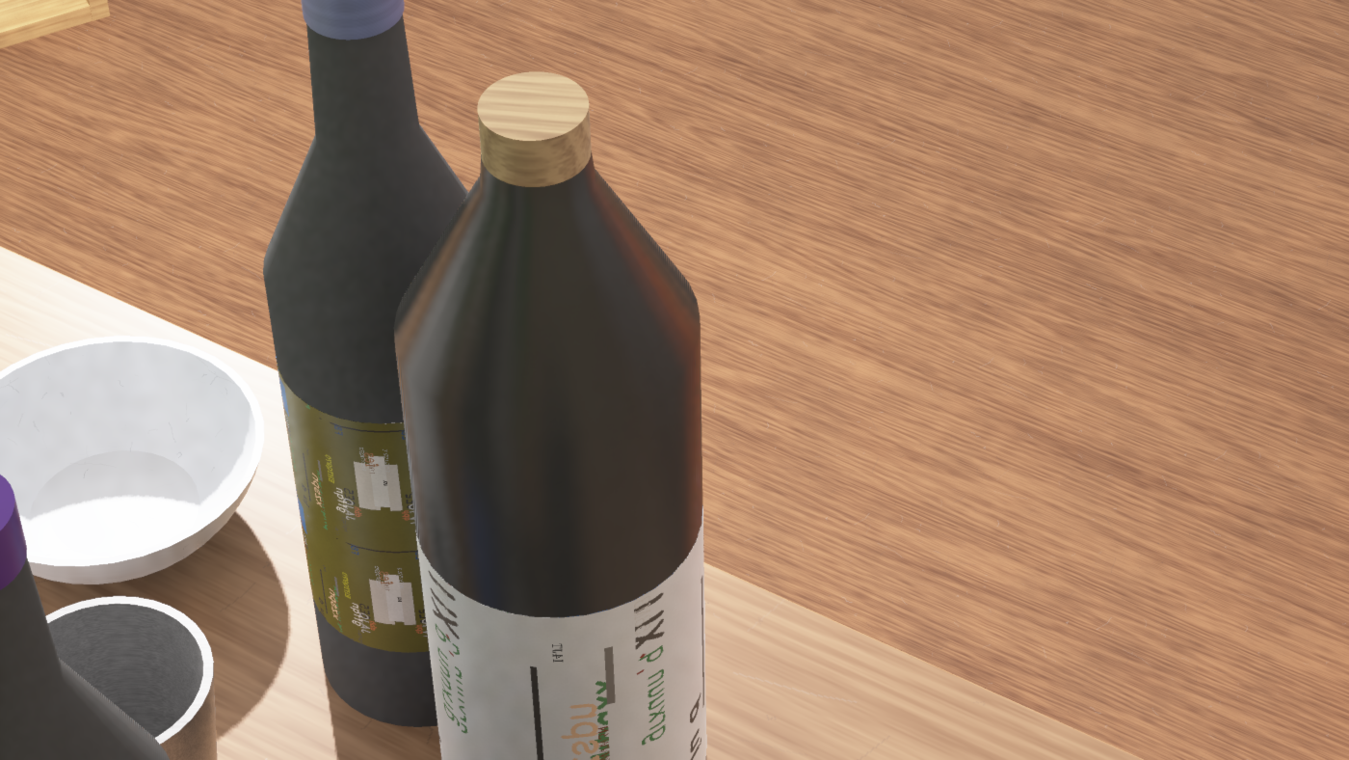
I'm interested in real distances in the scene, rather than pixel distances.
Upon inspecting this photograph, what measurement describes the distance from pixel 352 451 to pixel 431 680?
0.369 ft

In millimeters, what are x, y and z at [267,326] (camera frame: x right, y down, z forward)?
(-341, -45, 2410)

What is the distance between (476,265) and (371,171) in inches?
3.83

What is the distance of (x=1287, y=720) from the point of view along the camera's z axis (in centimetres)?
208.3

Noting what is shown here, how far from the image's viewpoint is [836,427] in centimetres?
231.0

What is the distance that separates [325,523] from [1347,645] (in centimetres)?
133.5

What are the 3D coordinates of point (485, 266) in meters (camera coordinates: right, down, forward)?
(-0.052, -0.031, 0.786)

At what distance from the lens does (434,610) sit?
0.878m

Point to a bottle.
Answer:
(555, 455)

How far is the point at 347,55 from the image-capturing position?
2.769 feet

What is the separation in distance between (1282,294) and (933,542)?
420 millimetres

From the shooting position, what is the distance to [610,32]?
2700mm

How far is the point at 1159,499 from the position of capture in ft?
7.371

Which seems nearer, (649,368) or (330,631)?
(649,368)

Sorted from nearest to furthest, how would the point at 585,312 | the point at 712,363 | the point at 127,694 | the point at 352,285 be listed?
the point at 585,312, the point at 352,285, the point at 127,694, the point at 712,363

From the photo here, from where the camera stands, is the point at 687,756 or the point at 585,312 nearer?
the point at 585,312

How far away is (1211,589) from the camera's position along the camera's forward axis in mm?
2176

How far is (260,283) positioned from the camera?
2.450 metres
